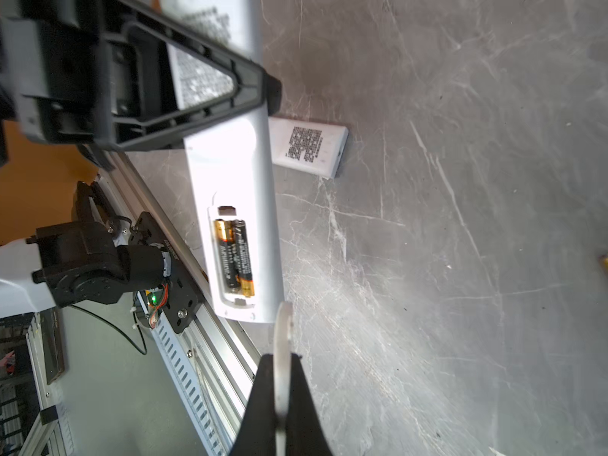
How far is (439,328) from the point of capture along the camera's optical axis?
8.64 inches

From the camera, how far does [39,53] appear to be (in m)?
0.09

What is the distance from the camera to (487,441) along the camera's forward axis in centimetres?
20.1

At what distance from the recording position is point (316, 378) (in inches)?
10.41

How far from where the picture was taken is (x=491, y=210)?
0.688 feet

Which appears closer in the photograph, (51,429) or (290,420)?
(290,420)

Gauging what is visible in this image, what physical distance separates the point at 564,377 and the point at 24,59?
340 mm

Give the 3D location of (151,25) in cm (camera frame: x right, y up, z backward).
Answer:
(-7.2, 8.9, -11.2)

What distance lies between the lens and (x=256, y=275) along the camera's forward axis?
149 mm

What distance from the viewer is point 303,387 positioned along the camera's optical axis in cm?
7.7

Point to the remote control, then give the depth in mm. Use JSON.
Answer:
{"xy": [232, 166], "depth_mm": 132}

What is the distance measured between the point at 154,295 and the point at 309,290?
0.853 feet

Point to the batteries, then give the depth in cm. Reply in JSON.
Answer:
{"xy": [235, 257], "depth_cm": 15.0}

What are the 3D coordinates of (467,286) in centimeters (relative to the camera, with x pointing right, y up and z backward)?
(12.8, -4.3, -21.3)

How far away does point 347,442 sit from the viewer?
0.807 ft

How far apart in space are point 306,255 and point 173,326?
0.23m

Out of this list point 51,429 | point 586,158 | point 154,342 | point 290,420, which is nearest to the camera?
point 290,420

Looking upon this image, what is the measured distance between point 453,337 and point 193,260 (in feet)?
1.05
